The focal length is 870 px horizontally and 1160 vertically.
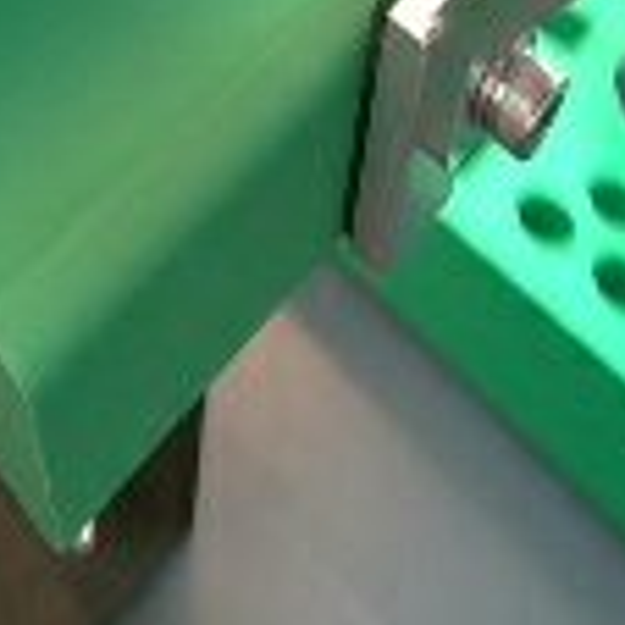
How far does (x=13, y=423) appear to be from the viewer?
4.02 inches

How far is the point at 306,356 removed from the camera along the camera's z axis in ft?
1.14

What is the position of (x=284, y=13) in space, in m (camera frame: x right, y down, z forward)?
(-0.005, -0.039, 0.150)

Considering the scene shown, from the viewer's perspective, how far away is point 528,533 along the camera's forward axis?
32.5 centimetres

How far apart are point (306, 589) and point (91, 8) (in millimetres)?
199

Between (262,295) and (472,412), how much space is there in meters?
0.23

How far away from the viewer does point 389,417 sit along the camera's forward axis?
0.34 meters

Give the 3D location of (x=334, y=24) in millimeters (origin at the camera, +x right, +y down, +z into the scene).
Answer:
(3, -29, 116)

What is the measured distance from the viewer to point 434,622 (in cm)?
30.2

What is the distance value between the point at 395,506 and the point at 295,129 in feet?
0.73

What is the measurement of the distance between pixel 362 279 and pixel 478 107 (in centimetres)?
24.1

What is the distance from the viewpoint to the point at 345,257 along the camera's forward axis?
1.209 ft

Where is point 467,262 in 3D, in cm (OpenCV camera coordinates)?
(5.6, -1.4, 32.6)

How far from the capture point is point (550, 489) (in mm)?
336

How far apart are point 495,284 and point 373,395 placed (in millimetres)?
57

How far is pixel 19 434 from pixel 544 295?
0.790 ft

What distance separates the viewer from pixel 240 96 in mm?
108

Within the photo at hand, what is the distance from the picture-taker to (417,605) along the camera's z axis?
11.95 inches
